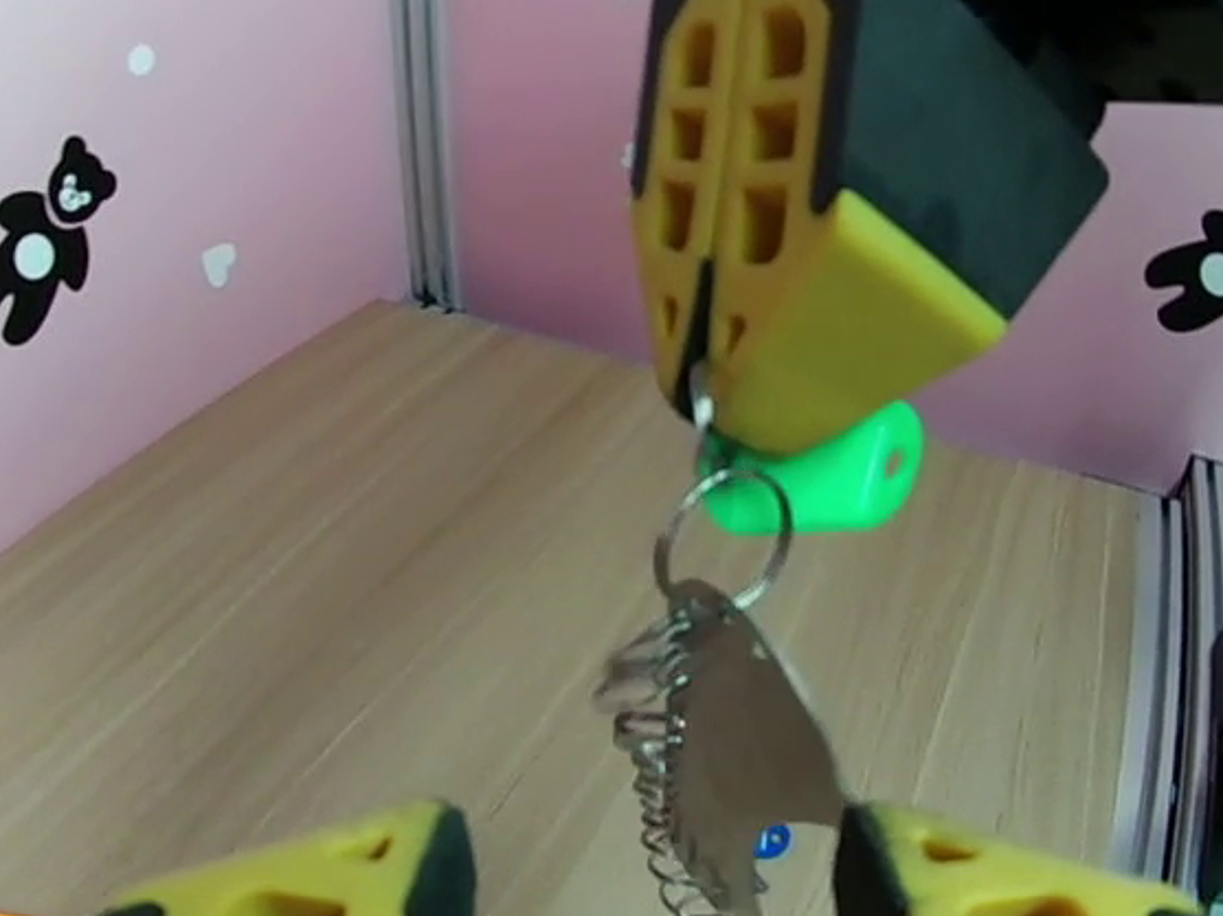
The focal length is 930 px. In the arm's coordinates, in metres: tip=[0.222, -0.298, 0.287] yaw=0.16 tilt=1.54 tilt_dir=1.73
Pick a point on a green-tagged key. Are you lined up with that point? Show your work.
Green-tagged key: at (833, 475)
Spot straight below the gripper: below the picture
Error right in the picture ≈ 0.025 m
Error up in the picture ≈ 0.057 m
Picture right, in the arm's axes = (cos(yaw), sin(yaw)) = (cos(0.16), sin(0.16)) = (0.987, 0.159)
Picture up, in the arm's axes = (-sin(yaw), cos(yaw)) = (-0.159, 0.987)
Move = error right × picture right + error up × picture up = 0.025 × (0.987, 0.159) + 0.057 × (-0.159, 0.987) = (0.016, 0.060) m
New position = tip + move = (0.222, -0.298) + (0.016, 0.060) = (0.238, -0.238) m
Length of the move = √(0.016² + 0.060²) = 0.062 m
Lined up (within 0.02 m)? 0.062 ≥ 0.02, so no
